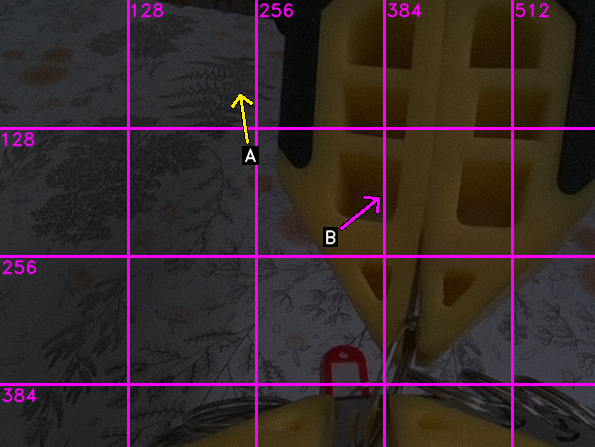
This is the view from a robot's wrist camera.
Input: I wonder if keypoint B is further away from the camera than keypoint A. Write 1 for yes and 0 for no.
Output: 0
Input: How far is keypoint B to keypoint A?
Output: 16.4 inches
